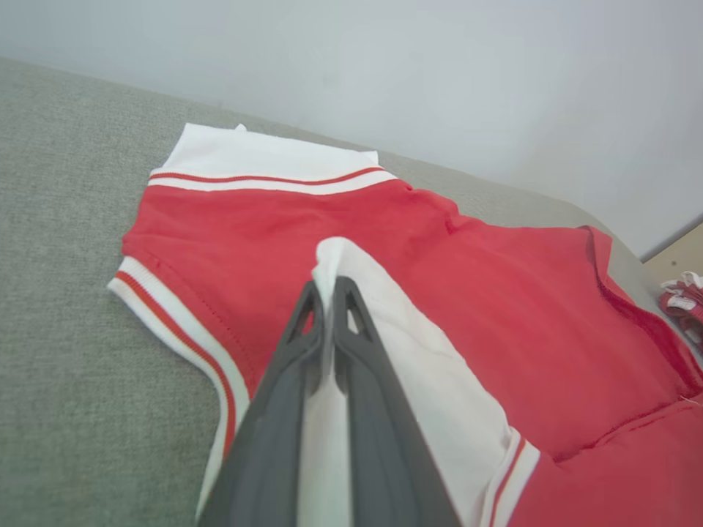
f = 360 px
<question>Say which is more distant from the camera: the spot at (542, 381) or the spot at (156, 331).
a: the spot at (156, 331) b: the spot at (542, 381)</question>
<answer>b: the spot at (542, 381)</answer>
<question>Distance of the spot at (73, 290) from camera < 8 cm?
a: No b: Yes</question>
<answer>a: No</answer>
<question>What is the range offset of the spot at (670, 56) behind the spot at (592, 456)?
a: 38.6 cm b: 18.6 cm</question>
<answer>a: 38.6 cm</answer>
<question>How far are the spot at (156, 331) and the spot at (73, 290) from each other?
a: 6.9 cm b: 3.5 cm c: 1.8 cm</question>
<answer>b: 3.5 cm</answer>
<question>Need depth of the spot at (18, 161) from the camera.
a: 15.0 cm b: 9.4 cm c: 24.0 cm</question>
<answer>a: 15.0 cm</answer>
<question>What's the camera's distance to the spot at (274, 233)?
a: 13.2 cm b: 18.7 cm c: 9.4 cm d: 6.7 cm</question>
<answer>b: 18.7 cm</answer>
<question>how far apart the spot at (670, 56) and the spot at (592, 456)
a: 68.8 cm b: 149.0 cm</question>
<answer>a: 68.8 cm</answer>
